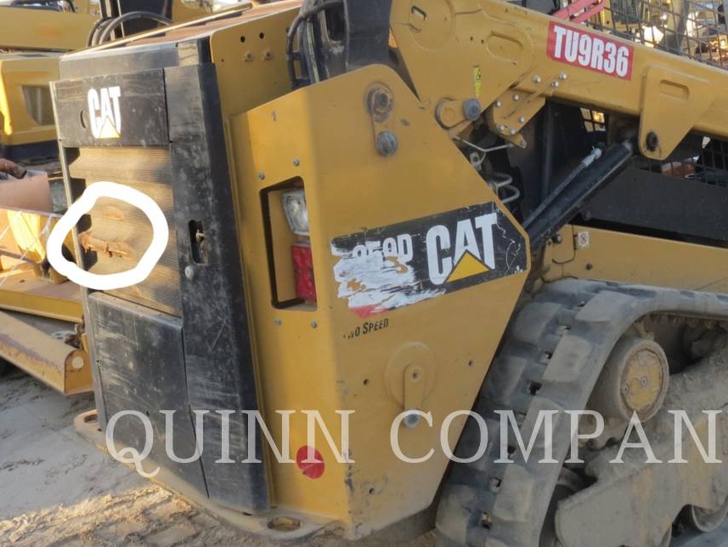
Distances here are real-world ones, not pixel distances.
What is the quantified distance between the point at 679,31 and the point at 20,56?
10779 mm

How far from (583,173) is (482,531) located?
46.1 inches

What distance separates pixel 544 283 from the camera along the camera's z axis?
3.08 meters

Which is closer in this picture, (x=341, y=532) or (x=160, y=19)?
(x=341, y=532)

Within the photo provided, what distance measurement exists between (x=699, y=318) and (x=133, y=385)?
1.87m

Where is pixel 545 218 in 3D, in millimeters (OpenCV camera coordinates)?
(567, -172, 2989)

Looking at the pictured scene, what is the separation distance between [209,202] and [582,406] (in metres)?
1.15

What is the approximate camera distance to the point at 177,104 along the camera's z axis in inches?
100

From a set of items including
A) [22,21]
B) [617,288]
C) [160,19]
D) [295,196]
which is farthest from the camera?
[22,21]

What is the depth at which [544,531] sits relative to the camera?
2802mm

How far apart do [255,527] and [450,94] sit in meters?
1.29

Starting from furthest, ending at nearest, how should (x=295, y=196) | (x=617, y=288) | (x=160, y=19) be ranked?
(x=160, y=19) → (x=617, y=288) → (x=295, y=196)

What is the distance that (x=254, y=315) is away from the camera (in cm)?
262

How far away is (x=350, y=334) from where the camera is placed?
2.45 metres

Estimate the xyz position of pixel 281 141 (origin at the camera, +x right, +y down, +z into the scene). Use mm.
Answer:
(-204, -327, 2395)

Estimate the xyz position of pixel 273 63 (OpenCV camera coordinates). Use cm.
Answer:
(-24, -56, 257)

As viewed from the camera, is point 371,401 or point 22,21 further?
point 22,21

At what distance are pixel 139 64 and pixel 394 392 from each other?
1145 millimetres

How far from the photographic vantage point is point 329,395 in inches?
97.3

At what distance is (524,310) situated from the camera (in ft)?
9.60

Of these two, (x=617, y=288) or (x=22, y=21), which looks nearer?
(x=617, y=288)

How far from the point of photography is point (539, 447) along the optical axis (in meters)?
2.66

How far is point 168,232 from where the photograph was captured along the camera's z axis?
2.77 metres
